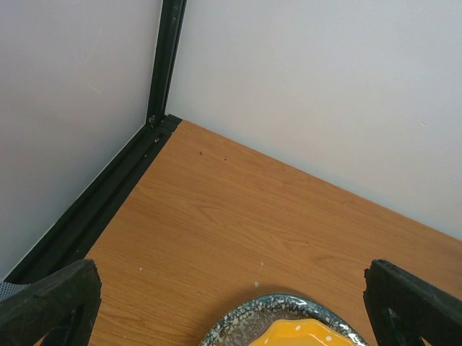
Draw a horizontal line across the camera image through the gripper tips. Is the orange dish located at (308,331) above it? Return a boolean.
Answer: False.
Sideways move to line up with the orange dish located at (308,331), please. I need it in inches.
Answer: Just about 3.7 in to the right.
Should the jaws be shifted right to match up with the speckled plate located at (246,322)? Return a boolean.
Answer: True
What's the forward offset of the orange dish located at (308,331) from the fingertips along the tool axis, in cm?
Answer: 15.6 cm from the fingertips.
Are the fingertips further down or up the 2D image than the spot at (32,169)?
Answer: In the 2D image, the fingertips appear further down.
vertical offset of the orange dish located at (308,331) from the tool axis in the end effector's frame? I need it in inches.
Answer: Shift 9.6 in down.
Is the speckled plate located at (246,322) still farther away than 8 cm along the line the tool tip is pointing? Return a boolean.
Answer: True
